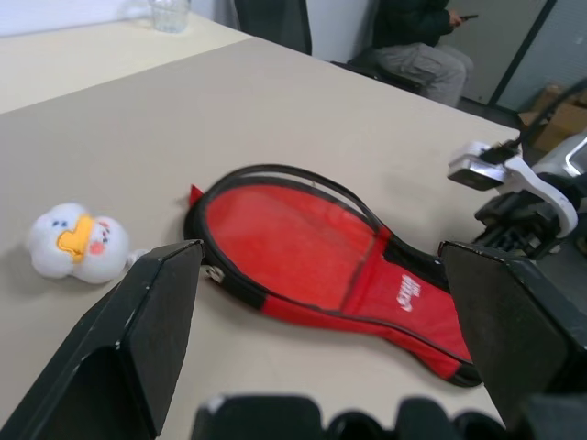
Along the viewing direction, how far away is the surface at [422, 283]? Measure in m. Its depth is about 0.290 meters.
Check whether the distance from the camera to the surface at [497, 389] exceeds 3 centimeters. yep
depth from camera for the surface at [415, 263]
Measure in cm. The depth is 30.2 centimeters.
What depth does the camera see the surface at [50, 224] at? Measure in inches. Depth: 8.8 inches.
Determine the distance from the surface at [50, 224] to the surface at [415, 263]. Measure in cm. My estimate is 26.7 centimeters.
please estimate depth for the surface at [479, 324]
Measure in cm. 8.2 centimeters or so.
